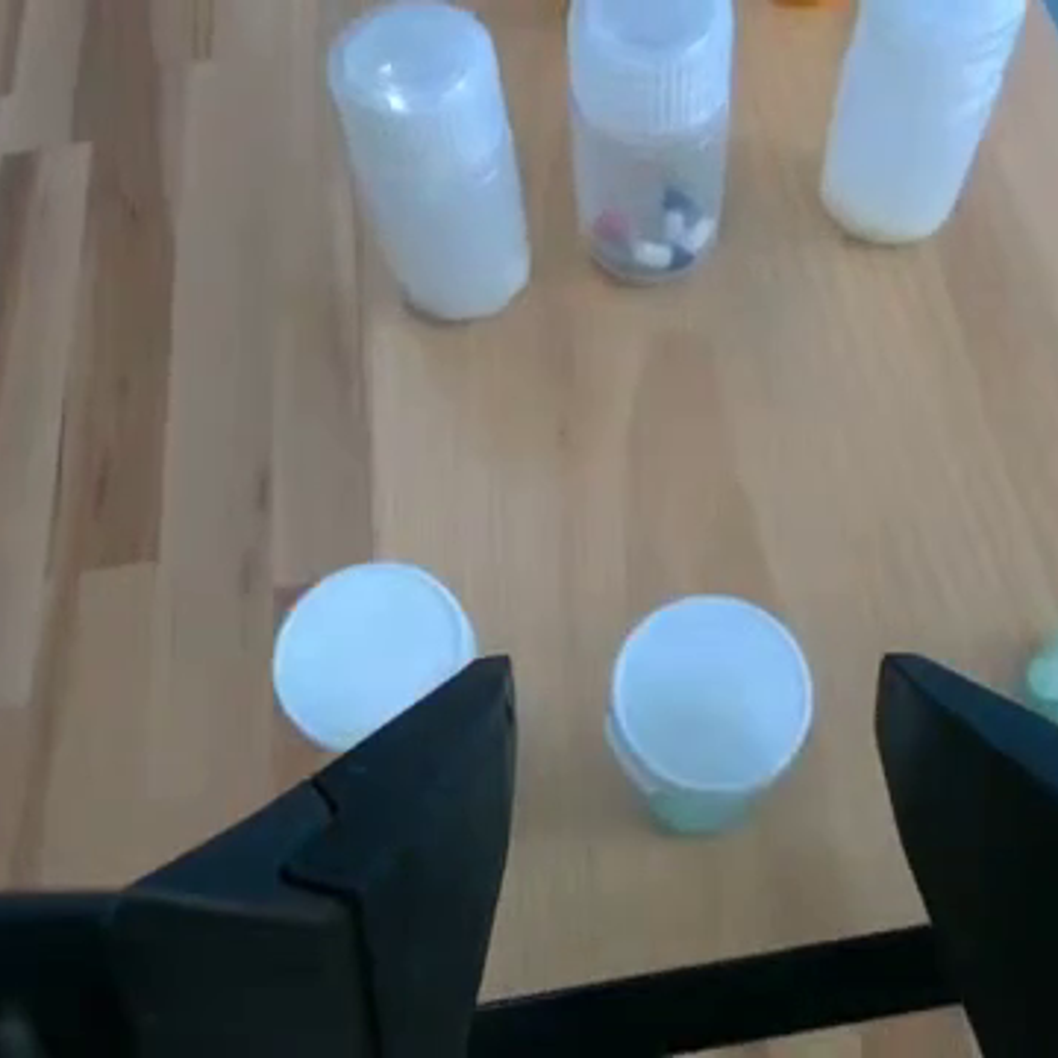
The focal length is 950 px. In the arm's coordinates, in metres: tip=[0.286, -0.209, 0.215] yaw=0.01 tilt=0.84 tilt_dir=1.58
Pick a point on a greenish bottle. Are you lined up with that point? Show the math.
Greenish bottle: at (712, 706)
Where the gripper would land if it went straight down: (705, 725)
Offset right in the picture ≈ 0.001 m
Offset up in the picture ≈ 0.002 m
Picture right, in the arm's axes = (cos(yaw), sin(yaw)) = (cos(0.01), sin(0.01)) = (1.000, 0.010)
Picture up, in the arm's axes = (-sin(yaw), cos(yaw)) = (-0.010, 1.000)
Move = offset right · picture right + offset up · picture up = 0.001 · (1.000, 0.010) + 0.002 · (-0.010, 1.000) = (0.001, 0.002) m
Goal = tip + move = (0.286, -0.209) + (0.001, 0.002) = (0.287, -0.207) m
Distance to move = √(0.001² + 0.002²) = 0.002 m
Lined up (within 0.02 m)? 0.002 < 0.02, so yes
